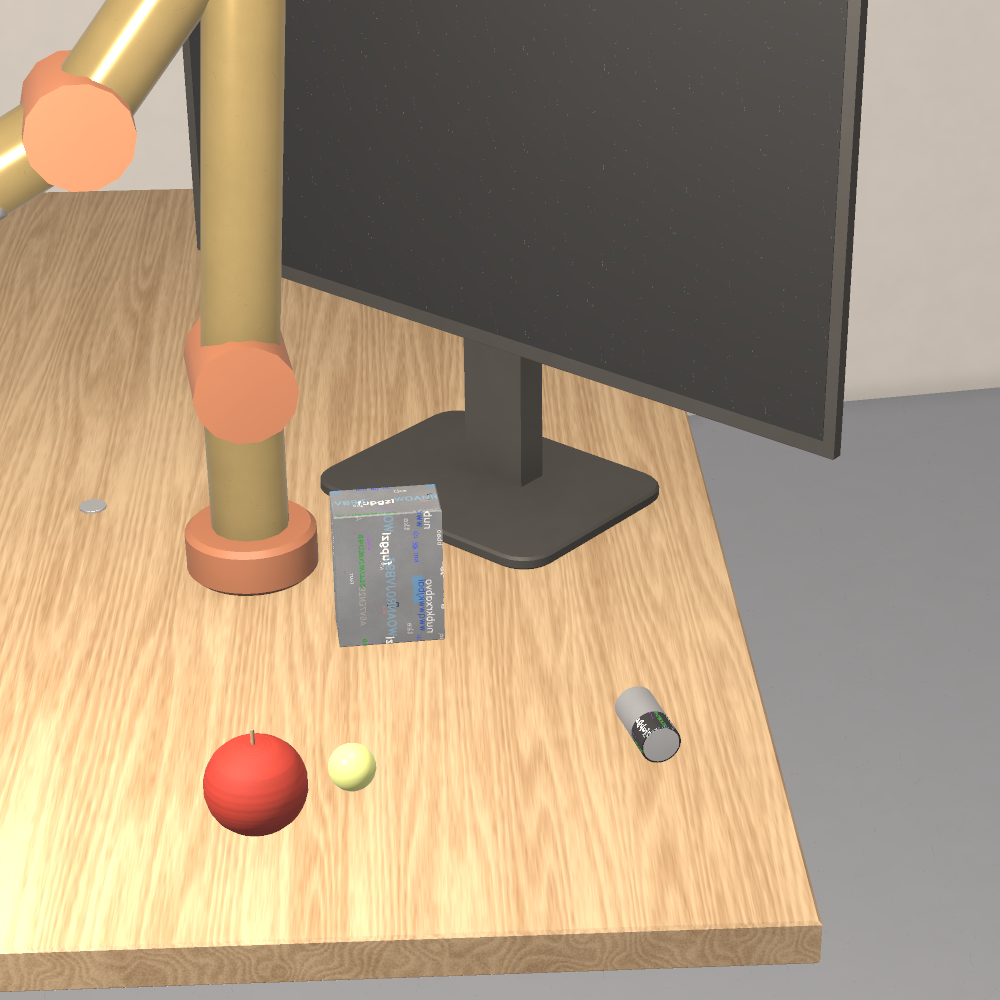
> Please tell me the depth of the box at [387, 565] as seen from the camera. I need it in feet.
5.1
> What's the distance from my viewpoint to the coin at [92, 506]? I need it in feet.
5.8
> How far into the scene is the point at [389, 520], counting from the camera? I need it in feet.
5.1
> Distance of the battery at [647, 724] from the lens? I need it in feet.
4.8
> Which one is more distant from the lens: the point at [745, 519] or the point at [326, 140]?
point at [745, 519]
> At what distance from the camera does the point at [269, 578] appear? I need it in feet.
5.4
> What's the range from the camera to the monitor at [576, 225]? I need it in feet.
5.4
